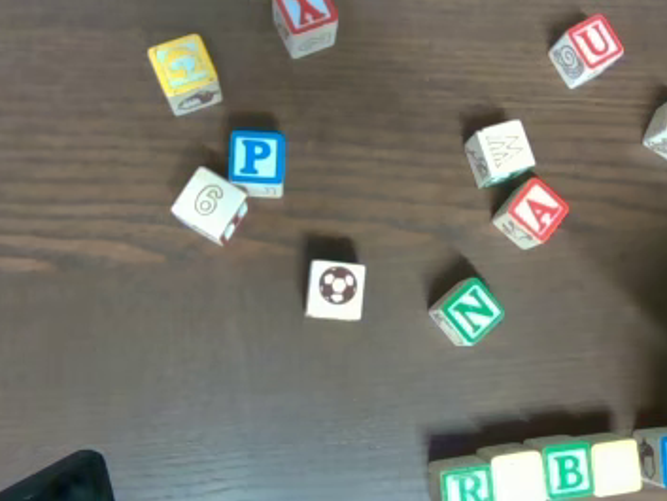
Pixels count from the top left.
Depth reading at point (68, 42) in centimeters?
38.4 cm
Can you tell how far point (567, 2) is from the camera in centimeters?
41.5 cm
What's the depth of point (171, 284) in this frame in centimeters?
36.5 cm
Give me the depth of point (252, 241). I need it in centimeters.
37.3 cm
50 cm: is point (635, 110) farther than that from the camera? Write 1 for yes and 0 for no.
0
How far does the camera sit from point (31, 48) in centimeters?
38.2 cm
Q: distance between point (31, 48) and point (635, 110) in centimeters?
38.5 cm
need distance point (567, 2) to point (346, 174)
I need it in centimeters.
20.1 cm
